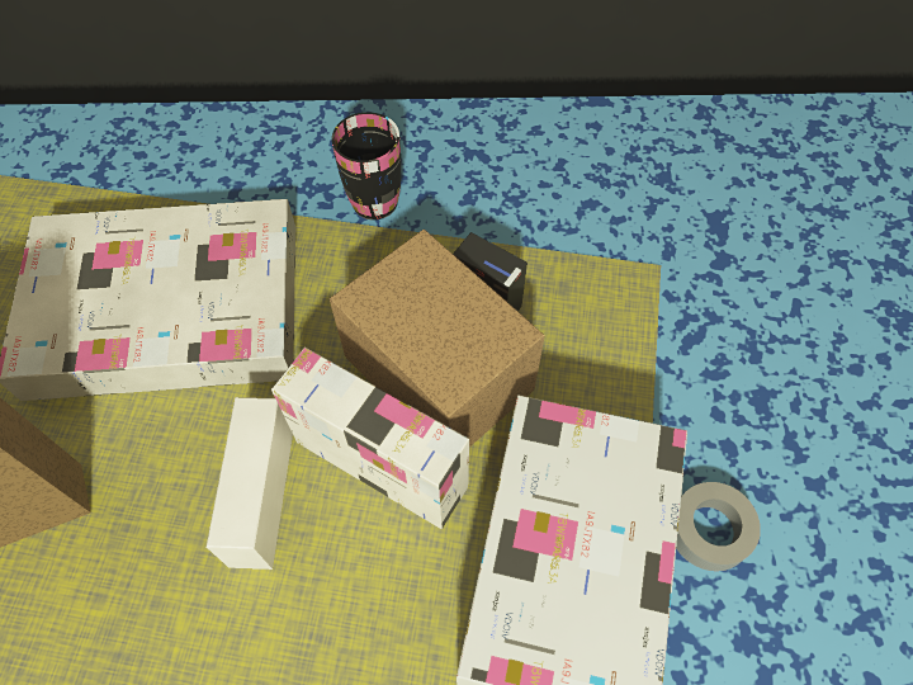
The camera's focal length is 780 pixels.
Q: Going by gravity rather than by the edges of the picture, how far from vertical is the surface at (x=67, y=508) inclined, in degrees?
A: Approximately 0 degrees.
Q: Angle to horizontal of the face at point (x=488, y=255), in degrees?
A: Approximately 0 degrees.
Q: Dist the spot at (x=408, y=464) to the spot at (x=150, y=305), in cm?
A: Approximately 25.1 cm.
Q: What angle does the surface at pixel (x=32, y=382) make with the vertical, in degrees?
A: Approximately 1 degree.
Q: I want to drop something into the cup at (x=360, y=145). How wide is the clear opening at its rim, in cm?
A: Approximately 4.8 cm.
